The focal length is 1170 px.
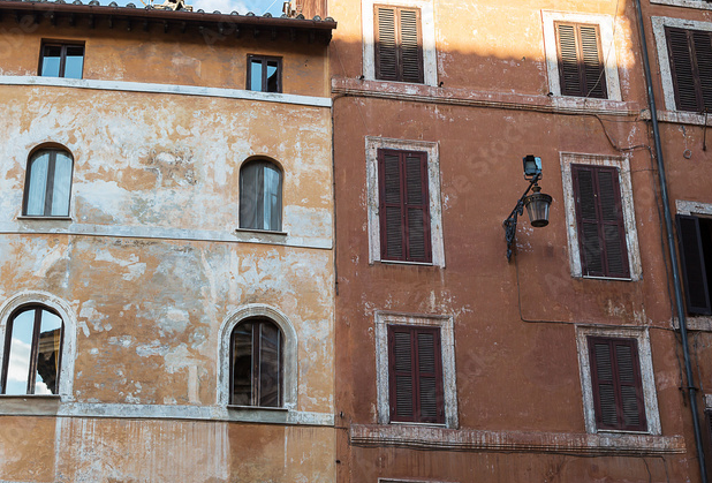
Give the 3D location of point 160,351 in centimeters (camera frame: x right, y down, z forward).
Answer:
(-313, 175, 1875)

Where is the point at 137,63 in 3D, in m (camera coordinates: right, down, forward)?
(-3.92, -3.18, 20.93)

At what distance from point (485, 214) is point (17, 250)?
313 inches

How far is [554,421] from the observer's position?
19.2m

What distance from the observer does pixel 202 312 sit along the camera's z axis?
19106 mm

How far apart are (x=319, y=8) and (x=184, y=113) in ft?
13.3

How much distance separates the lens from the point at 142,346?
1872cm

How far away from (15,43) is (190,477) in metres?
8.44

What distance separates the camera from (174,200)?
19877mm

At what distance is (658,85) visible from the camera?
22.2 meters

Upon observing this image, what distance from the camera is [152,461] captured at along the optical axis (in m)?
18.0

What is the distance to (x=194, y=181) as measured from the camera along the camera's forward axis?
65.8ft

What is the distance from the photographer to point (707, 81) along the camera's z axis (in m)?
22.5

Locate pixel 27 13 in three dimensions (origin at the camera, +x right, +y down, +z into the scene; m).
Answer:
(-5.84, -4.05, 20.65)

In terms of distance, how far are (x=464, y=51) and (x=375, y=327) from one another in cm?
585

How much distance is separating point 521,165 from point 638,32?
13.1 feet

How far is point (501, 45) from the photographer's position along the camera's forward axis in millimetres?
22101

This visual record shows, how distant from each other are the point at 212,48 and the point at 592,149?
23.6 ft
